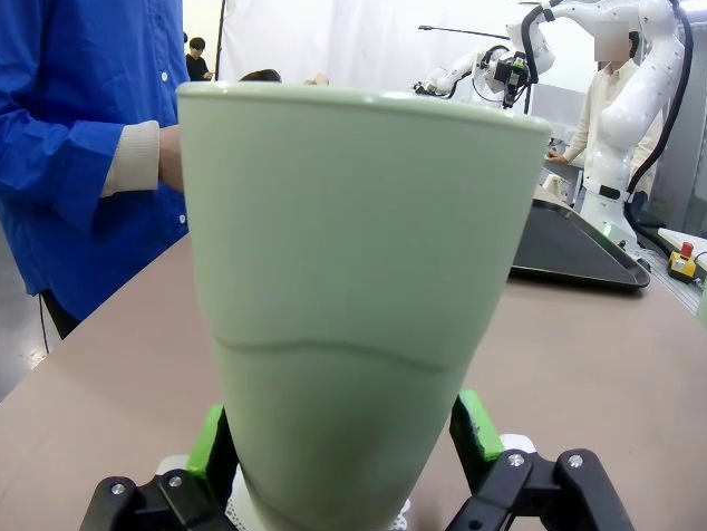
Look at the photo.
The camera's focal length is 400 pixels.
Given the point at 56,41 and the mint cup at 352,277, return the one farther from the camera.
the point at 56,41
Compare the depth of the point at 262,54 and the point at 164,103. Which is farther?
the point at 262,54
camera to the point at 263,271 longer than camera to the point at 552,464? True or false?
false
I'd like the distance from the camera to the point at 612,314.
about 34.1 centimetres
What's the range from the camera to the point at 376,22?
about 270.7 centimetres
how far is it the point at 612,314 to the mint cup at 352,277
about 38.1 centimetres
